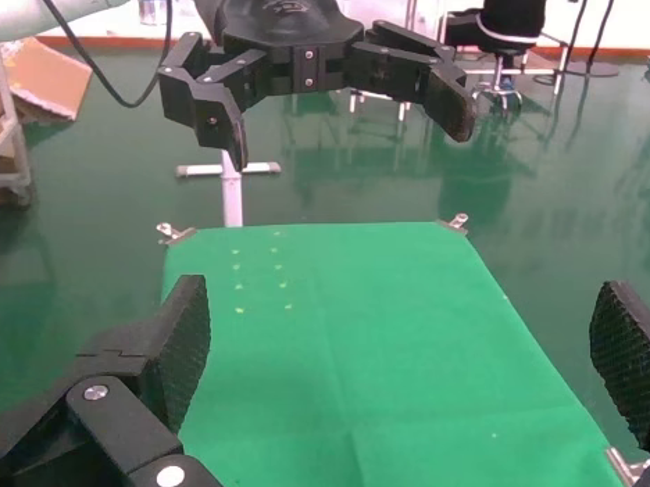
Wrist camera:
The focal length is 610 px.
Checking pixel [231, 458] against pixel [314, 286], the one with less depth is pixel [231, 458].
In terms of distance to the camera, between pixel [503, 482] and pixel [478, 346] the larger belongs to pixel [478, 346].
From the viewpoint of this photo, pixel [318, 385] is 85.3cm away.
